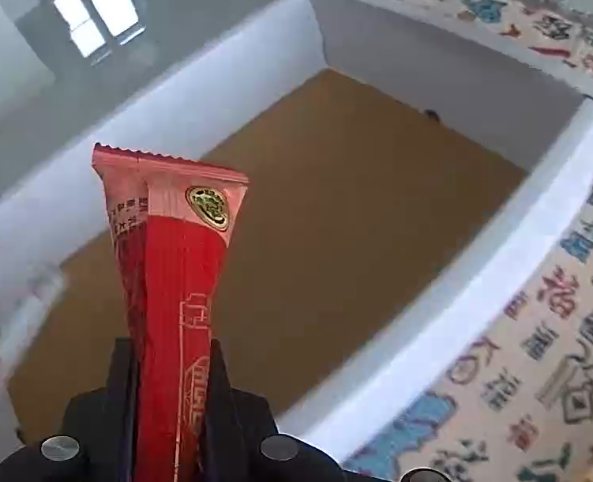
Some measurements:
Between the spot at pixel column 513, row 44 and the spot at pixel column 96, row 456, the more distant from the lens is the spot at pixel column 513, row 44.
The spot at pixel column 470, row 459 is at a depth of 257 millimetres.
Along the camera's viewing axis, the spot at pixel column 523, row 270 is 286 millimetres out.
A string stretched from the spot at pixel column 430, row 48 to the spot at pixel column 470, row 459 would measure 287 millimetres.
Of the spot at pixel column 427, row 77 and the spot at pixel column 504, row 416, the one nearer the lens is the spot at pixel column 504, row 416.
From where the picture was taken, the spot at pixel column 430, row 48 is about 354 millimetres away.
